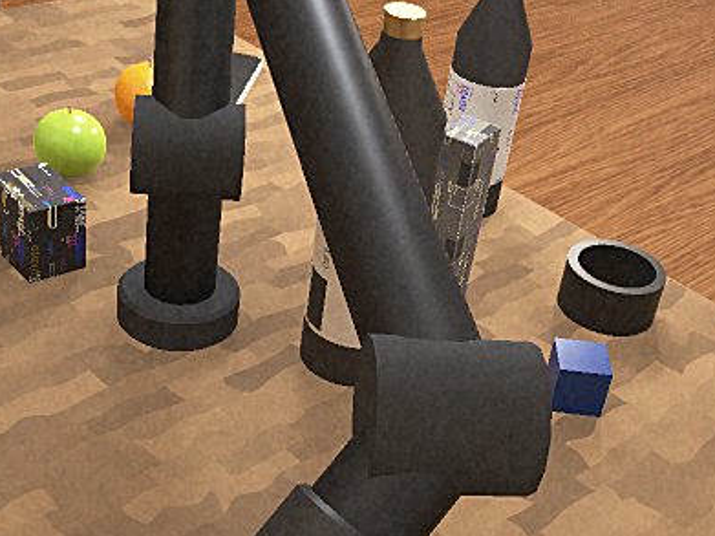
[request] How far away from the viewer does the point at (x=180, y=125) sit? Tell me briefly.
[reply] 37.1 inches.
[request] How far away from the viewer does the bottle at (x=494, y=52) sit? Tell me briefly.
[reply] 46.6 inches.
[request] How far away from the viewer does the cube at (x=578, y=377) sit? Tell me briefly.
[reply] 39.5 inches.
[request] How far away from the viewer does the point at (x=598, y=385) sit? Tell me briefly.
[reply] 39.7 inches.
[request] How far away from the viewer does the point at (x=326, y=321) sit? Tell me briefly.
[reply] 39.1 inches.
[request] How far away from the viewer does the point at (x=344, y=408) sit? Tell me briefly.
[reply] 39.1 inches.
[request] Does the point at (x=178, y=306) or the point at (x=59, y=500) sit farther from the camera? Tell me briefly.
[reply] The farther one is the point at (x=178, y=306).
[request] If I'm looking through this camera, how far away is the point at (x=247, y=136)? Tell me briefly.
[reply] Somewhere near 54.1 inches.
